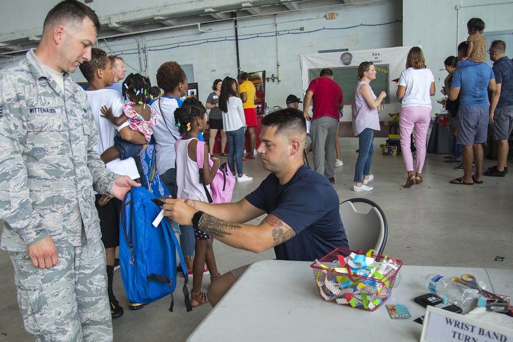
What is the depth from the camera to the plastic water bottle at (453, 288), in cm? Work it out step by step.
Edges: (421, 277), (473, 301)
Physical size parallel to the image plane ~ 17.6 cm
Size in the image = sqrt((473 - 421)**2 + (301 - 277)**2) = 57 px
Focal length ~ 440 px
Distance = focal length * physical size / size in the image = 440 * 17.6 / 57 = 135.9 cm
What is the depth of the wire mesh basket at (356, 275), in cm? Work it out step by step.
Edges: (310, 265), (402, 265)
Physical size parallel to the image plane ~ 27.7 cm
Size in the image = 402 - 310 = 92 px
Distance = focal length * physical size / size in the image = 440 * 27.7 / 92 = 132.5 cm
